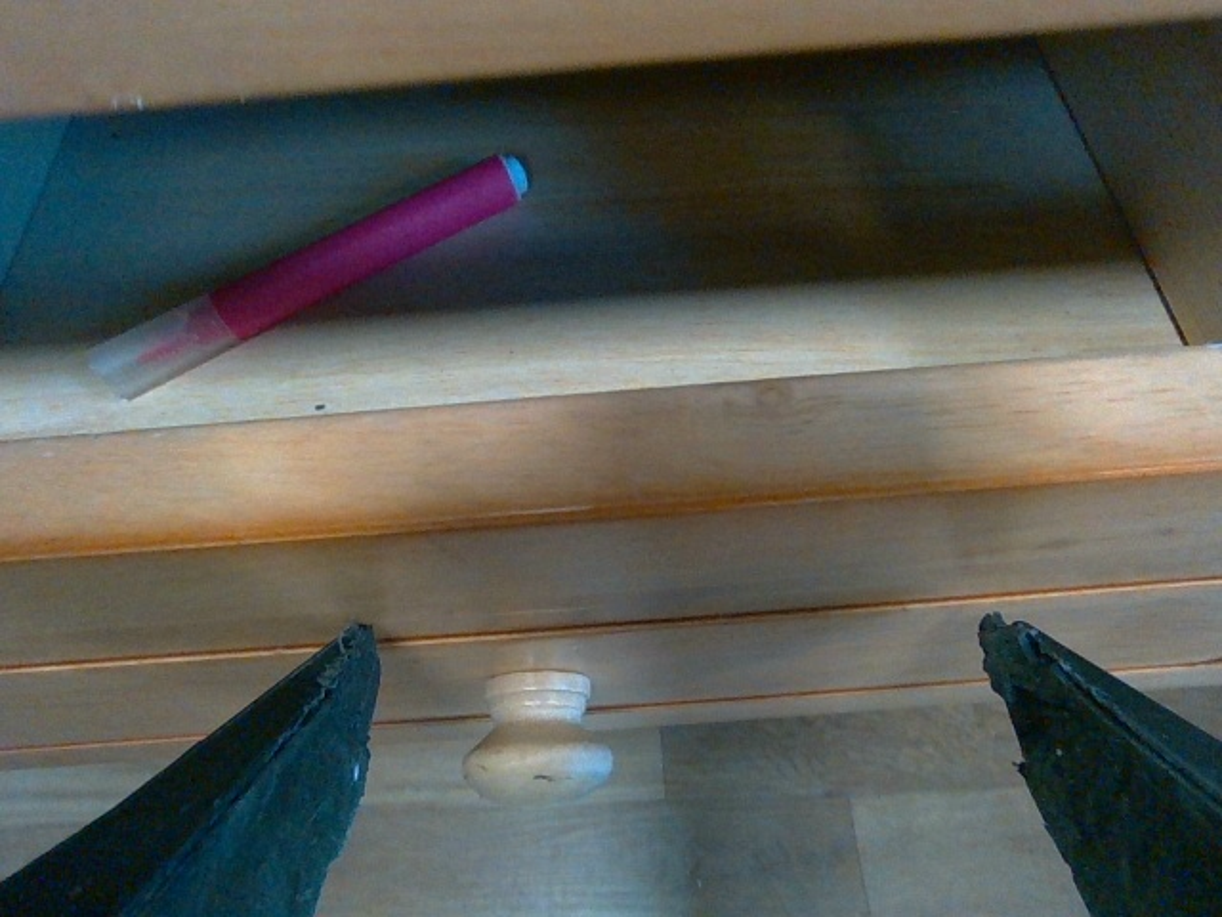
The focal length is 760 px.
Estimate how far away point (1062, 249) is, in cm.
20.9
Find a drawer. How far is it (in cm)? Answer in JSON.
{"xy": [611, 461], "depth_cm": 7.5}
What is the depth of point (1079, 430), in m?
0.078
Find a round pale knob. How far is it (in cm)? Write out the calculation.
Position in the image: (539, 734)
Edges: (538, 669), (538, 801)
Size in pixels = 801 − 669 = 132 px
True size ≈ 1.9 cm
Distance from the camera = focal length × true size / size in pixels = 760 × 1.9 / 132 = 10.9 cm
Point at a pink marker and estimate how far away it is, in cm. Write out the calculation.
Position in the image: (316, 274)
Edges: (102, 378), (524, 167)
Size in pixels = √((524 − 102)² + (378 − 167)²) = 472 px
True size ≈ 12.5 cm
Distance from the camera = focal length × true size / size in pixels = 760 × 12.5 / 472 = 20.1 cm
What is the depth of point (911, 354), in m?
0.192
